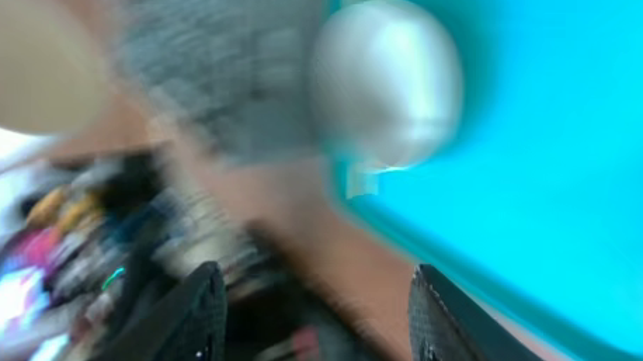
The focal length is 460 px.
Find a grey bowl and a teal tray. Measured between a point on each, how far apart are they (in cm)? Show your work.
Grey bowl: at (389, 80), depth ≈ 35.6 cm
Teal tray: at (600, 151), depth ≈ 24.6 cm
Offset in the image plane ≈ 10.8 cm
Depth offset = 35.6 - 24.6 = 11.0 cm
Total distance = √(offset in the image plane² + depth offset²) = √(10.8² + 11.0²) = 15.4 cm
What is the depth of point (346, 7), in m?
0.393
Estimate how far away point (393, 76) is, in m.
0.353
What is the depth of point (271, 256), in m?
0.567
